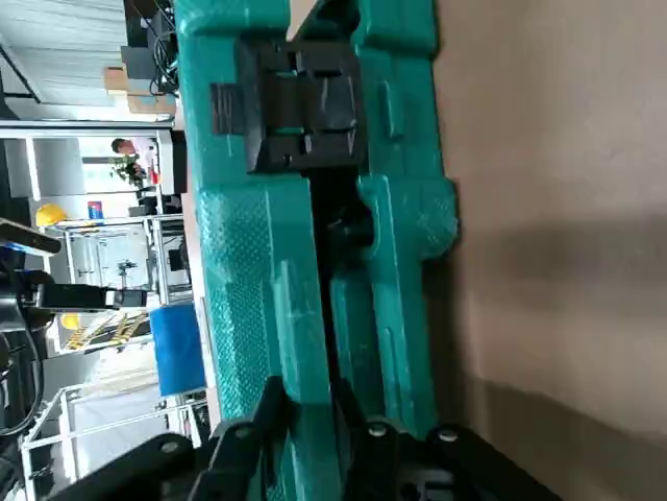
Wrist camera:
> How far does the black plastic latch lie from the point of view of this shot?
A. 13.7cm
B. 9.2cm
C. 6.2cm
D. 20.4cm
A
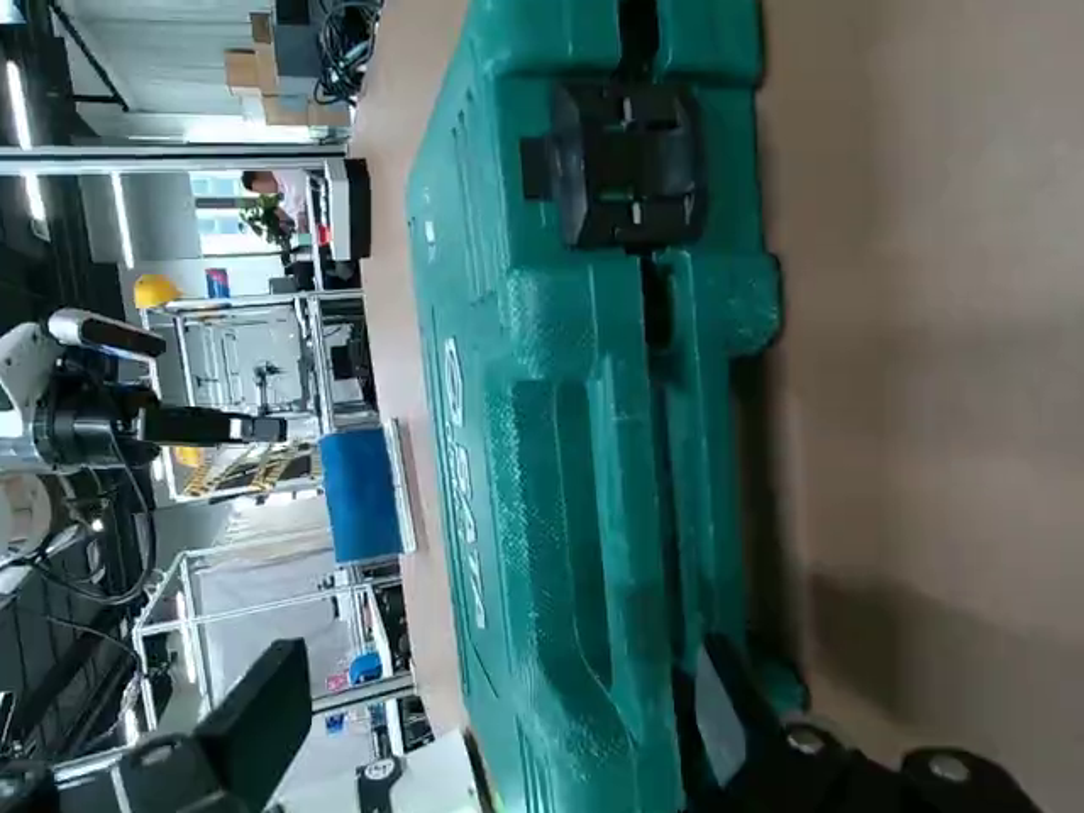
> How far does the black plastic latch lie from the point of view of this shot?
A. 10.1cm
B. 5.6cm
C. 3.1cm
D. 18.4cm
D
